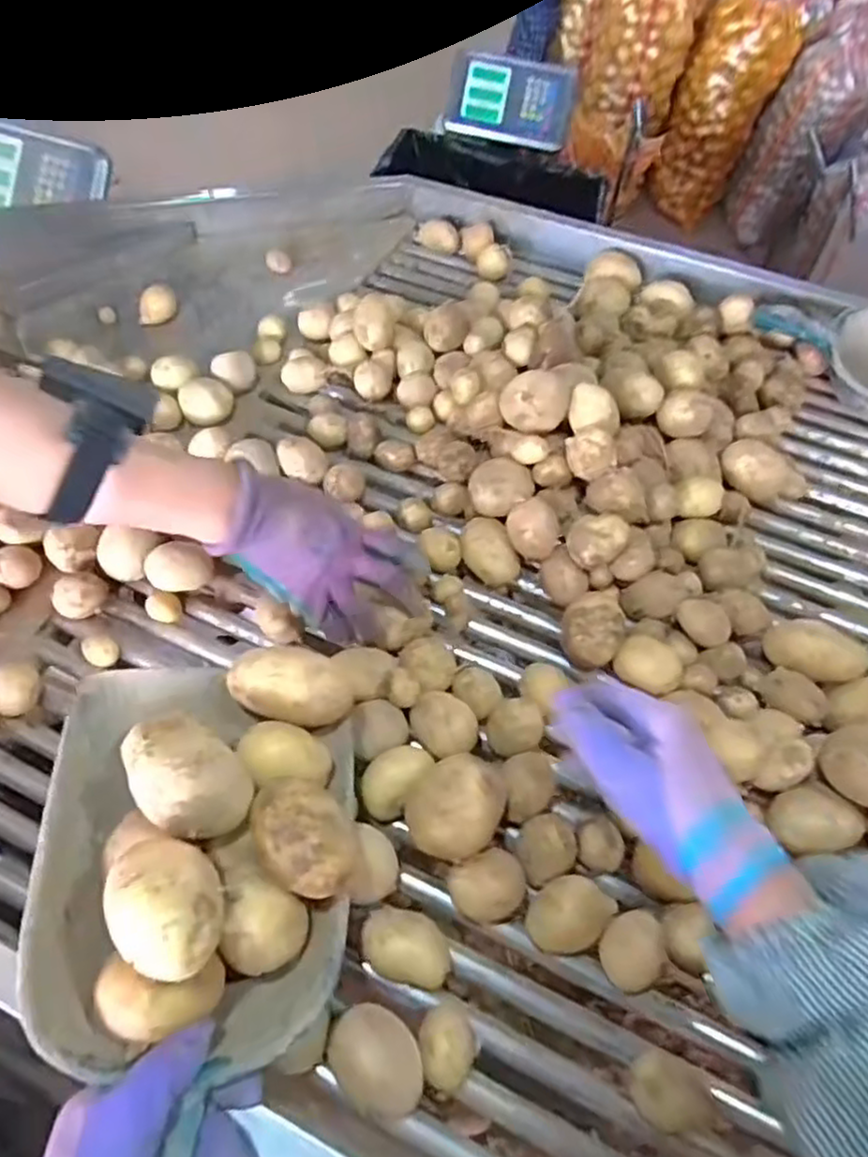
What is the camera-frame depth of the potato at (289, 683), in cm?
46.1
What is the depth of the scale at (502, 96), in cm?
145.3
